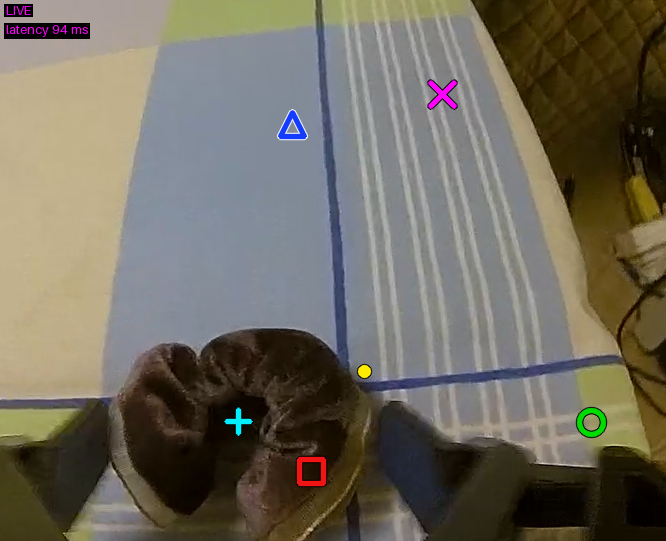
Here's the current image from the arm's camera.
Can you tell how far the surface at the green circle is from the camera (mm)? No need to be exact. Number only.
173
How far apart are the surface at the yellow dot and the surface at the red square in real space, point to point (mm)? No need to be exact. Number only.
67
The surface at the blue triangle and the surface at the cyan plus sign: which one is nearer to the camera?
surface at the cyan plus sign
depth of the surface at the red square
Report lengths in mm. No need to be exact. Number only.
119
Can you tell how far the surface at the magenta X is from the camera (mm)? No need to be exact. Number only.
244
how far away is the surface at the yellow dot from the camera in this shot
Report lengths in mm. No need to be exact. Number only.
184
